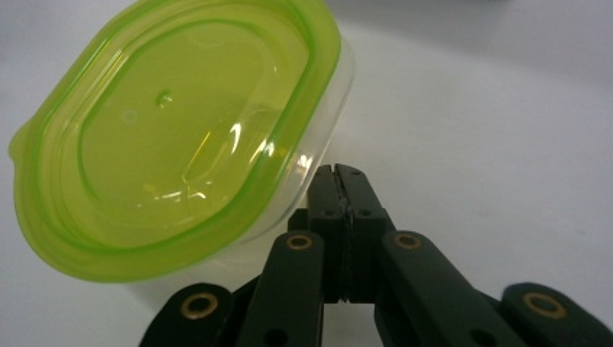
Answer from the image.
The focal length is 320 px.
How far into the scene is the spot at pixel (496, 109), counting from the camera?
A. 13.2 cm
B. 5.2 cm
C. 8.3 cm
A.
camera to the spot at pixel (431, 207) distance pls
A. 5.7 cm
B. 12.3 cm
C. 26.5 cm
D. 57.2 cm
B.
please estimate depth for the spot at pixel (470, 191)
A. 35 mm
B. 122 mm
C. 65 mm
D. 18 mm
B.
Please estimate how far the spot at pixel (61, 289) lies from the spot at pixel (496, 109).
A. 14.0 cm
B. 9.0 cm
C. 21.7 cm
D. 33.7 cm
C.
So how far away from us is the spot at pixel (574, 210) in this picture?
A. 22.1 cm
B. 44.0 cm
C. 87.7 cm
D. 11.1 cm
D.
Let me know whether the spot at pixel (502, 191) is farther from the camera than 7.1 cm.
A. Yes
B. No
A.
